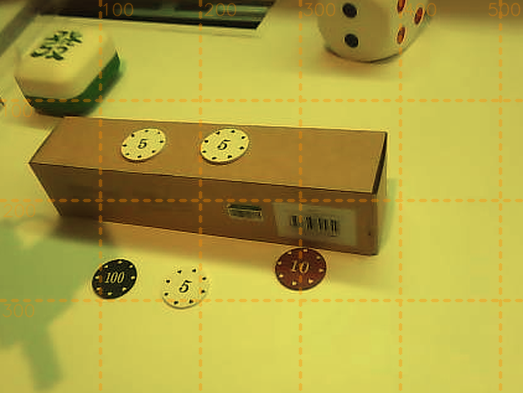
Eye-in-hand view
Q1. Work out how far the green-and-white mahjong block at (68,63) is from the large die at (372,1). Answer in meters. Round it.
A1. Around 0.31 metres.

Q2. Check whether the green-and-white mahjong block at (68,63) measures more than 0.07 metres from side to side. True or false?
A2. True.

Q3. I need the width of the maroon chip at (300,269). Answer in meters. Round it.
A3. Around 0.04 metres.

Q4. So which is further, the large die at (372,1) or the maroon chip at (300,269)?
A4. The large die.

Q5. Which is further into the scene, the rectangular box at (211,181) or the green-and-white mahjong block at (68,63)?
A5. The green-and-white mahjong block.

